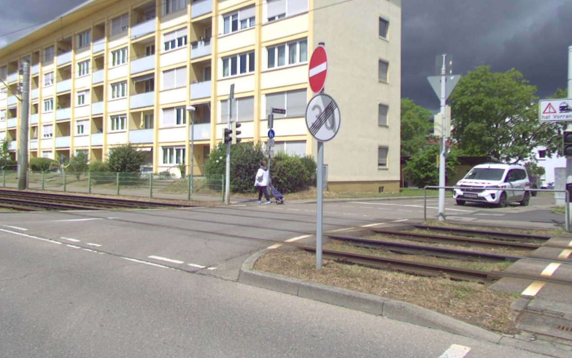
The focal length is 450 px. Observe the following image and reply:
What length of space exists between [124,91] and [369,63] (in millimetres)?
19469

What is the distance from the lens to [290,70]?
78.1ft

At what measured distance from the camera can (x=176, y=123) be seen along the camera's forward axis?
30.6 m

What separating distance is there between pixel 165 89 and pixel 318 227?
23693 mm

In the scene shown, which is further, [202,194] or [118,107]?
[118,107]

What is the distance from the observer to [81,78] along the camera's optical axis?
3932 cm

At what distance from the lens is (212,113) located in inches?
1084

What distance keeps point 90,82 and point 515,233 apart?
36401 millimetres

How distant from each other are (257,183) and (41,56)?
3914 cm

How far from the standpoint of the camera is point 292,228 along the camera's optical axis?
33.9ft

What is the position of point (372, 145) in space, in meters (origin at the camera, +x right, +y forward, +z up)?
(5.17, 27.50, 1.95)

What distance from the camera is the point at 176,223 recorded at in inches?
424

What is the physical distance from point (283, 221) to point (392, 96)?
66.1ft

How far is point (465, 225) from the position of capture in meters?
11.6

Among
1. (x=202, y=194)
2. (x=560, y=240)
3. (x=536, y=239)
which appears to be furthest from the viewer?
(x=202, y=194)

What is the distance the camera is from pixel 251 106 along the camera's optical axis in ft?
84.9

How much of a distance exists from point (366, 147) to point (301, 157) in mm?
5248

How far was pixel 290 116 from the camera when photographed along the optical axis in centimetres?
2398

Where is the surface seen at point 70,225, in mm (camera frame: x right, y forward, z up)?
(-5071, 10329, -1075)

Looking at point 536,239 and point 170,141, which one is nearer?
point 536,239

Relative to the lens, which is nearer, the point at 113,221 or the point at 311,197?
the point at 113,221

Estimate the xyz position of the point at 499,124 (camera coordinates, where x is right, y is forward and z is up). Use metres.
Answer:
(23.35, 51.48, 5.87)

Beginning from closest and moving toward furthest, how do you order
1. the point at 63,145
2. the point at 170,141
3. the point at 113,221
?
the point at 113,221
the point at 170,141
the point at 63,145
